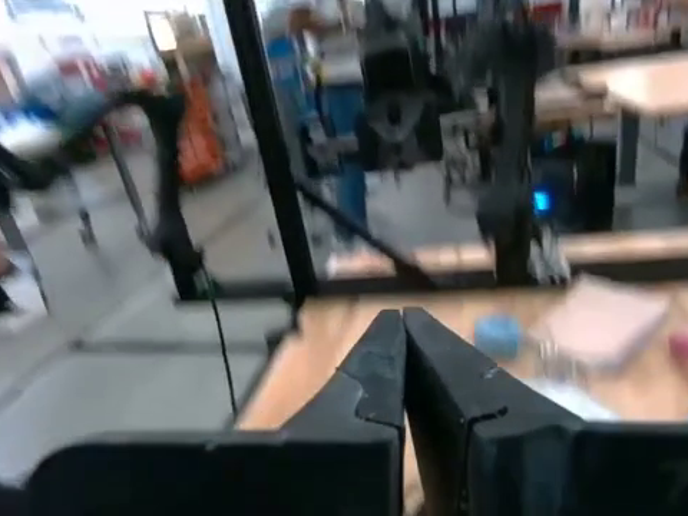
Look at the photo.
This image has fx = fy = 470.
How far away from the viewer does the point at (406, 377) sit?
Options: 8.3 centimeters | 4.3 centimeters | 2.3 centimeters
8.3 centimeters
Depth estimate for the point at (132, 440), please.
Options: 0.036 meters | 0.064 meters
0.036 meters
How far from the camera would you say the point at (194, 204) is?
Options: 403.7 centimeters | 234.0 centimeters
403.7 centimeters
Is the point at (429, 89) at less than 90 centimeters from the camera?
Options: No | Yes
Yes
